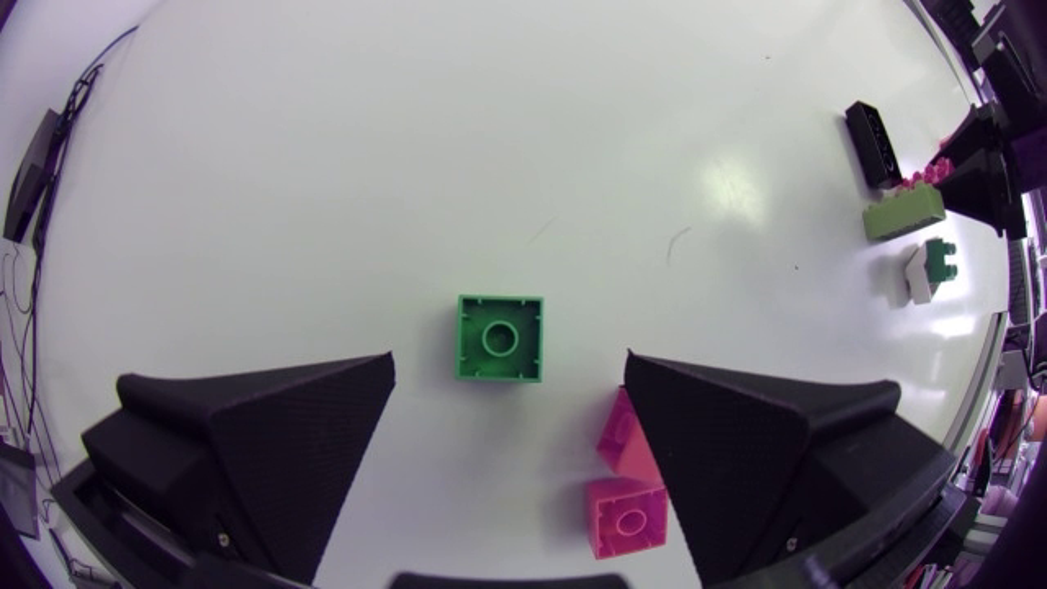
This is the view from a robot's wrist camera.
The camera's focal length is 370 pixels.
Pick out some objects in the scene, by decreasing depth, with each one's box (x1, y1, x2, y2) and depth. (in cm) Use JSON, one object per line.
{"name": "green toy block", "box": [456, 294, 543, 383], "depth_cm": 13.8}
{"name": "pink toy block", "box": [586, 478, 669, 560], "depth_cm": 12.3}
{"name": "pink toy block", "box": [597, 388, 663, 483], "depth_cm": 12.1}

